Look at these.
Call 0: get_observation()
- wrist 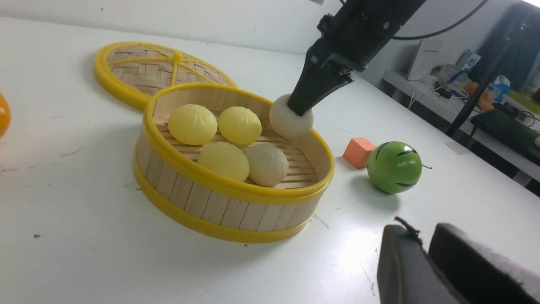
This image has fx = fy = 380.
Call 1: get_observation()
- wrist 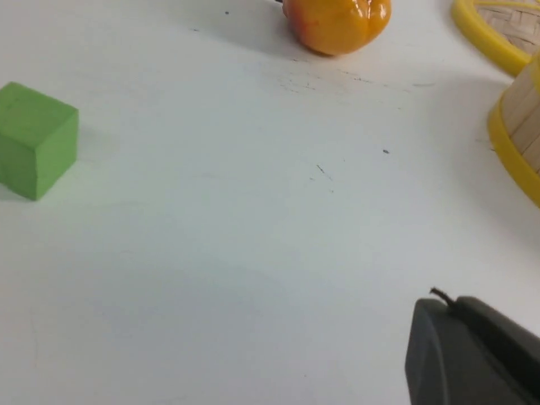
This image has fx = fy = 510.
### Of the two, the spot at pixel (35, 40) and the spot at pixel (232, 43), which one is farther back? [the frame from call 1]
spot at pixel (232, 43)

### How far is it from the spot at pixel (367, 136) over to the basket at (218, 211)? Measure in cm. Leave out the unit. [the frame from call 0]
47.5

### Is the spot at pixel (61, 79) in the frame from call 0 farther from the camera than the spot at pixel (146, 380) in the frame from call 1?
yes

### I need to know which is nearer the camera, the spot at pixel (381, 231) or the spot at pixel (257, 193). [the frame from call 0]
spot at pixel (257, 193)

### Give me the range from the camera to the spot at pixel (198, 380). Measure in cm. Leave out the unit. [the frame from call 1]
20.4

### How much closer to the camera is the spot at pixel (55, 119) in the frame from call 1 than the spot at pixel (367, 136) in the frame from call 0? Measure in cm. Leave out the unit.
52.8

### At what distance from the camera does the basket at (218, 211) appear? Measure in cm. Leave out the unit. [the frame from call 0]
35.6

